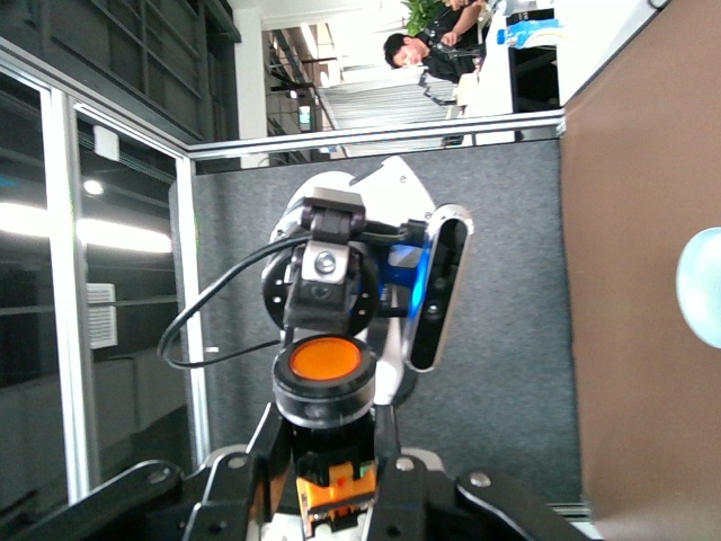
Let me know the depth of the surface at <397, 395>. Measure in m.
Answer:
0.369 m.
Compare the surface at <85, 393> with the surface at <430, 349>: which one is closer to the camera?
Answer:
The surface at <430, 349>.
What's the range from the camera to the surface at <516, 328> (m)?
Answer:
1.371 m.
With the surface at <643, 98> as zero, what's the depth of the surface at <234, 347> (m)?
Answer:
0.623 m.
